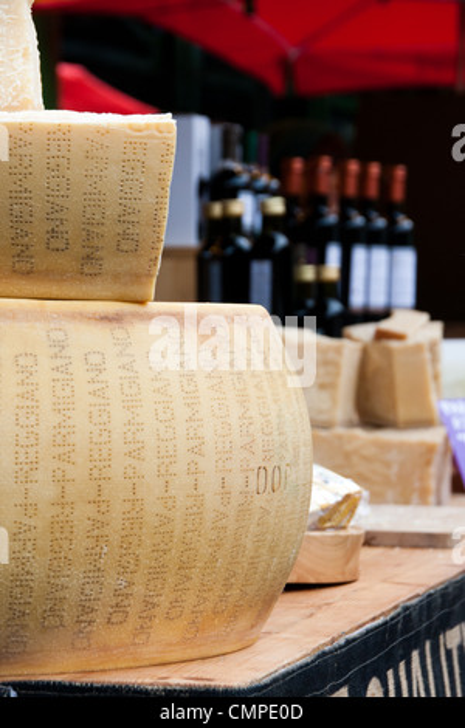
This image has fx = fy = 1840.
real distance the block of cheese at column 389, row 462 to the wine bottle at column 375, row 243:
104 cm.
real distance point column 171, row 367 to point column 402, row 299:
171 cm.
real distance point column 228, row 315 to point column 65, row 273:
17 cm.
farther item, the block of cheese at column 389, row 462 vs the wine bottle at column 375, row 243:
The wine bottle.
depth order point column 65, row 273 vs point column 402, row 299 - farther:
Point column 402, row 299.
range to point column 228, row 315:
177 cm.
